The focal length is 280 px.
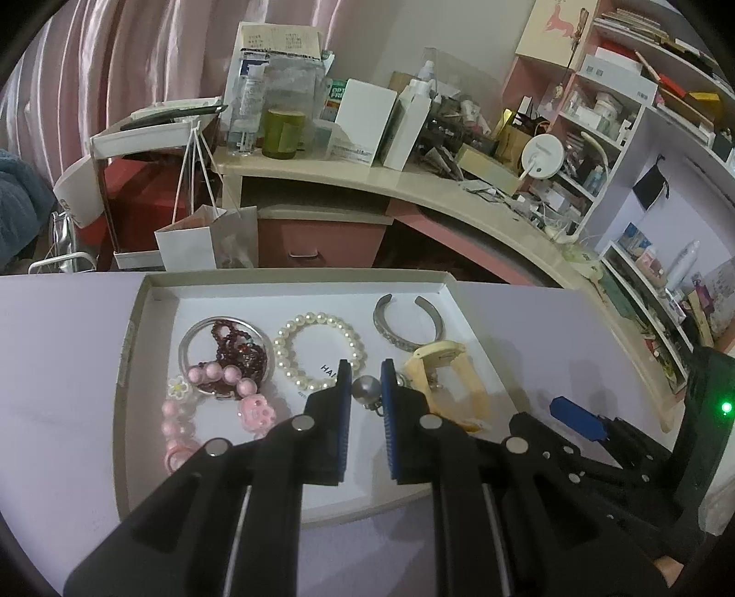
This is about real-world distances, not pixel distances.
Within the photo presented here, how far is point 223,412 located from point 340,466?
12.8 cm

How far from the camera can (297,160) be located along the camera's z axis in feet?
1.642

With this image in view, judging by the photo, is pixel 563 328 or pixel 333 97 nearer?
pixel 563 328

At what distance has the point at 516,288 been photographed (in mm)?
380

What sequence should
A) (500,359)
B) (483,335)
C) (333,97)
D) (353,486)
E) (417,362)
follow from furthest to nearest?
(333,97) > (483,335) > (500,359) > (417,362) > (353,486)

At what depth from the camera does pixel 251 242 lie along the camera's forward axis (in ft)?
1.703

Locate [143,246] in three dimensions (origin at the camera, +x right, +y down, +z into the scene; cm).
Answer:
(-44.4, -10.8, 42.6)

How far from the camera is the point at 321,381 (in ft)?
0.636

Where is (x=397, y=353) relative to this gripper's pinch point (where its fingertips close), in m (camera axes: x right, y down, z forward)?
(0.026, 0.010, 0.104)

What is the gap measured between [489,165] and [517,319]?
2.034 feet

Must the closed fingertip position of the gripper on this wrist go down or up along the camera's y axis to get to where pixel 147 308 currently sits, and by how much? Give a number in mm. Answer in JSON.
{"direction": "up", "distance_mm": 28}

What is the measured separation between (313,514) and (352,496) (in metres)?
0.028

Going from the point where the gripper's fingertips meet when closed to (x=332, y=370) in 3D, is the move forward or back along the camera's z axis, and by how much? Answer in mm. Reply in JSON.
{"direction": "forward", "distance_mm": 76}

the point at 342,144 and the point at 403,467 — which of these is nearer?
the point at 403,467

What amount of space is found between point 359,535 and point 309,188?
631mm

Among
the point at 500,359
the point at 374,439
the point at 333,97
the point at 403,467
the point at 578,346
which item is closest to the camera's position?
the point at 403,467

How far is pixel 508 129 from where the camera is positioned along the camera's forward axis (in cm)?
78.9

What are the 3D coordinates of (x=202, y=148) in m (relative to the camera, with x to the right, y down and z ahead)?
(-0.265, -0.247, 0.353)

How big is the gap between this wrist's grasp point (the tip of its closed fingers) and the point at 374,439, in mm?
77

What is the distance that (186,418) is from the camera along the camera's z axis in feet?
0.471

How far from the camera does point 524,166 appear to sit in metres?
0.754

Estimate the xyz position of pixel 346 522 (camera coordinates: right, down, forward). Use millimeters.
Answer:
(-12, 134, 131)

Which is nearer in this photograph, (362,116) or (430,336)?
(430,336)

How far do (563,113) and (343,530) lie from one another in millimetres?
1114

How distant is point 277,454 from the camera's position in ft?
0.208

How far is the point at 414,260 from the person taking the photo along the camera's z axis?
992 mm

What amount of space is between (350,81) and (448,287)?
1.564 feet
